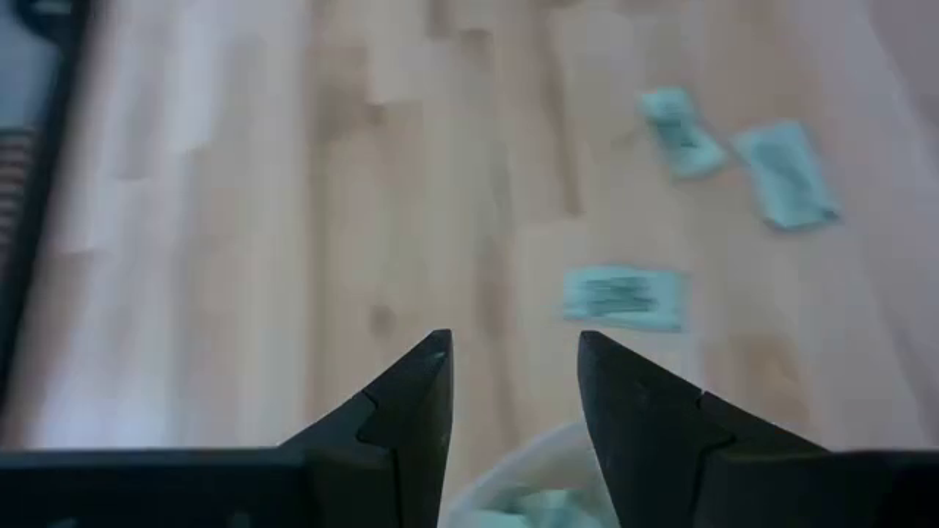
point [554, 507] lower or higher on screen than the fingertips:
lower
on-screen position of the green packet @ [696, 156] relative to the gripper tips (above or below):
above
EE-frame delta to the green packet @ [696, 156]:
right by 0.11 m, up by 0.02 m and forward by 0.17 m
